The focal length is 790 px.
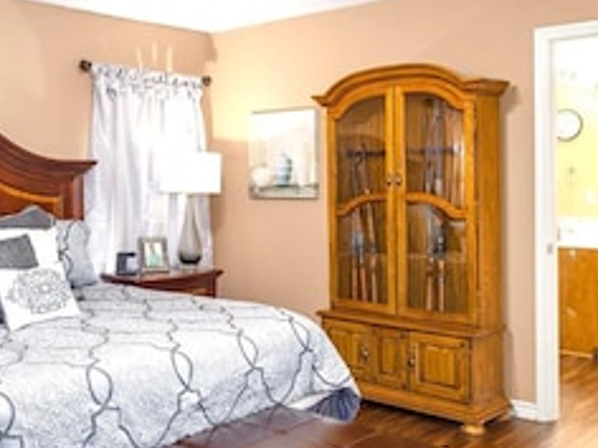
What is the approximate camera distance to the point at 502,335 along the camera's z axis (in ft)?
14.5

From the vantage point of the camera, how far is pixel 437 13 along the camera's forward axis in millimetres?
4541

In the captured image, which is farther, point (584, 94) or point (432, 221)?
point (584, 94)

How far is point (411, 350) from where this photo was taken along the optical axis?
4382 mm

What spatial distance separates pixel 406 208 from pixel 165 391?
2.21m

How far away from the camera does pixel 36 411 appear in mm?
2248

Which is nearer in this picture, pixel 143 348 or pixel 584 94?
pixel 143 348

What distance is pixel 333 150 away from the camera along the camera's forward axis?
4735mm

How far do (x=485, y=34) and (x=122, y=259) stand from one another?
2479mm

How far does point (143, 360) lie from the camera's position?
2.60m

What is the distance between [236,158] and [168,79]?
75 cm

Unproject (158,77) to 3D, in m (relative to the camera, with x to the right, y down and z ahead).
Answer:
(-0.95, -0.98, 5.12)

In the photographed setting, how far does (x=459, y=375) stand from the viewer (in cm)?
420

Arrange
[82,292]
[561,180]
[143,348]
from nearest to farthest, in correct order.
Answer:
[143,348], [82,292], [561,180]

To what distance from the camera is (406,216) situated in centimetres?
446

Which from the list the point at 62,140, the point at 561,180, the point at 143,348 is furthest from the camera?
the point at 561,180

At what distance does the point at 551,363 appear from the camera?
14.3 feet

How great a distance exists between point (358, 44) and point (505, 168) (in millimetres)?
1184

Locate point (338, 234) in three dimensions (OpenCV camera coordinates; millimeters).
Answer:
(217, 52, 4782)

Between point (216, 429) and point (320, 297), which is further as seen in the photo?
point (320, 297)

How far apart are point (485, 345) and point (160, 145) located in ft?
7.84

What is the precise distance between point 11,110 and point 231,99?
1666mm

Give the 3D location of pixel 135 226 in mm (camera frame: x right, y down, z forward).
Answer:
(-1079, 12, 5062)
